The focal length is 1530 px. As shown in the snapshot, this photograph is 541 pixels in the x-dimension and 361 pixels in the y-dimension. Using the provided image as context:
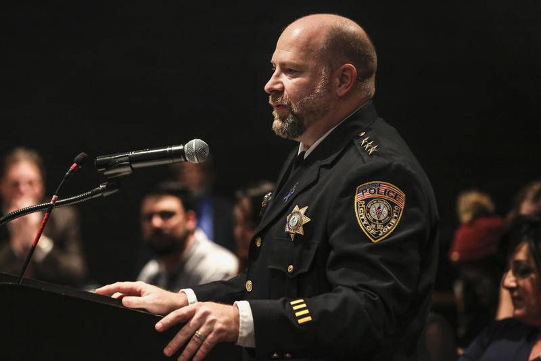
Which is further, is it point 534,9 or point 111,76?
point 111,76

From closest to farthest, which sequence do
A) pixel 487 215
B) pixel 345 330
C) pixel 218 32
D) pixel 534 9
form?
pixel 345 330, pixel 534 9, pixel 487 215, pixel 218 32

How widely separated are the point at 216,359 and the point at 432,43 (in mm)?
6899

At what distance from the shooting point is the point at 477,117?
1003 cm

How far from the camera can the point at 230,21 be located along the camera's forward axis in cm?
1029

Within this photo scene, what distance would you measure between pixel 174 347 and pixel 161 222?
449 centimetres

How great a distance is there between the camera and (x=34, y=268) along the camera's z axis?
23.8 feet

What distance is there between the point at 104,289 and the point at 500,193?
7.83 meters

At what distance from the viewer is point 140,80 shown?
434 inches

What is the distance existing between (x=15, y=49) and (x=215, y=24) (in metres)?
1.54

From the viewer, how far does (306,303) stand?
9.70 feet

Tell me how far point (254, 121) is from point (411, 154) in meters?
7.36

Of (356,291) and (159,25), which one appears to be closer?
(356,291)

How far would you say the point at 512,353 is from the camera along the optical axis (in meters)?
4.89

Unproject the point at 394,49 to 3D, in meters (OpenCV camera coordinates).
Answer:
(0.81, -0.85, 9.95)

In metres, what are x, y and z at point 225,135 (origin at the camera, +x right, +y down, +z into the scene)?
(-0.32, -0.32, 10.95)

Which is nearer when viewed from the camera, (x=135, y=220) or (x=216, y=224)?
(x=216, y=224)

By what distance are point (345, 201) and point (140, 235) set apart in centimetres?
775

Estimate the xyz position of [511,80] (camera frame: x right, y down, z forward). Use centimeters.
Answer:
(133, -55, 845)

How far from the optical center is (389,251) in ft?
9.82

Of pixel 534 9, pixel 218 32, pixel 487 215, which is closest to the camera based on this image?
pixel 534 9

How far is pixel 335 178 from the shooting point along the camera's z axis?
3.30 m

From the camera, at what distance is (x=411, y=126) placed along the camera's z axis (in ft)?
33.2
